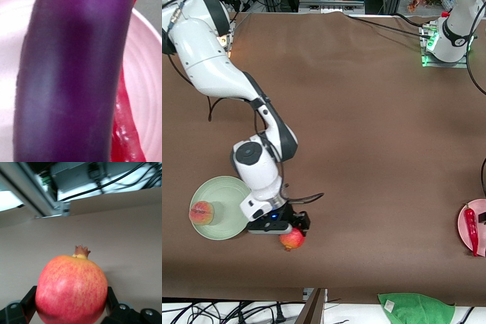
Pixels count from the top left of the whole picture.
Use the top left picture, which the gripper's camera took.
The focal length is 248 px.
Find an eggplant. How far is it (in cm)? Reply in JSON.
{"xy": [70, 71], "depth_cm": 7.0}
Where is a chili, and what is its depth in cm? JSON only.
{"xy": [128, 128], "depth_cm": 16.7}
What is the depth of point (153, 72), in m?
0.188
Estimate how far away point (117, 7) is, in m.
0.073
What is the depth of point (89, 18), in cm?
7.0
